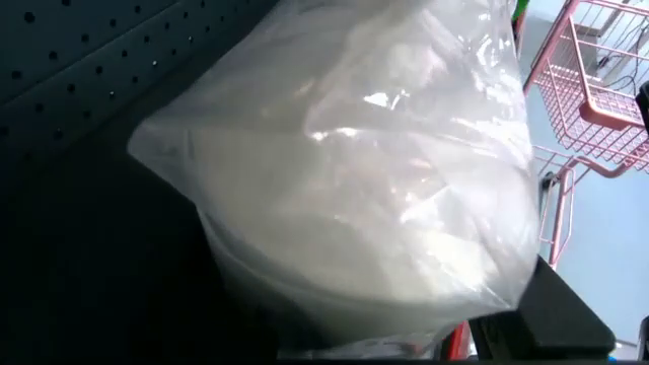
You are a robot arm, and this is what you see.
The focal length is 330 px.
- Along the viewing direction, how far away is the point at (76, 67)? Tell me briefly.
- Close to 229 millimeters.
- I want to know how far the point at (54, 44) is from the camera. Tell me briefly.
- About 213 millimeters from the camera.
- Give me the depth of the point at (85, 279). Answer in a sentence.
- I'd say 193 millimeters.
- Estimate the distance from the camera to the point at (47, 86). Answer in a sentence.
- It's about 216 millimeters away.
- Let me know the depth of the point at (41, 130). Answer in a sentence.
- The point at (41, 130) sits about 219 millimeters away.
